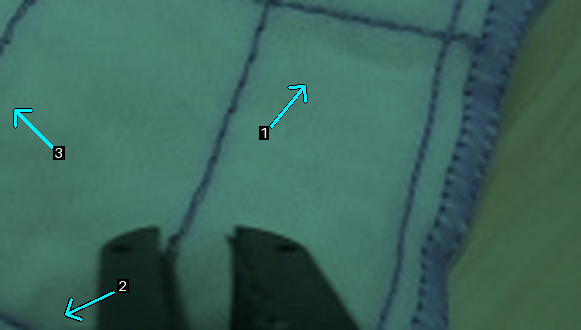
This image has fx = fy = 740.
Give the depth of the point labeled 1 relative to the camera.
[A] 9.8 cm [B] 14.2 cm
B
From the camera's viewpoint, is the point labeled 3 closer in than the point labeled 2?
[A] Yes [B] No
B
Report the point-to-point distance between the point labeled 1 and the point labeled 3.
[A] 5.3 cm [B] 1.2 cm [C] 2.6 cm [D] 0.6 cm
A
